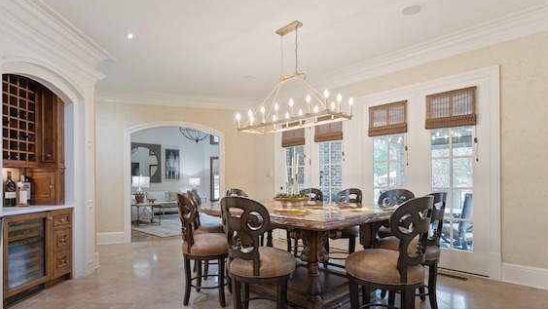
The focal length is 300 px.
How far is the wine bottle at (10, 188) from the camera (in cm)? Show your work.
Opposite edges: (9, 170), (9, 206)
True span ~ 38.6 cm
Apparent span = 206 - 170 = 36 px
Distance = focal length * true span / apparent span = 300 * 38.6 / 36 = 321.7 cm
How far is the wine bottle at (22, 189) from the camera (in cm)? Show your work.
Opposite edges: (23, 175), (22, 206)
True span ~ 34.1 cm
Apparent span = sqrt((23 - 22)**2 + (206 - 175)**2) = 31 px
Distance = focal length * true span / apparent span = 300 * 34.1 / 31 = 330.0 cm
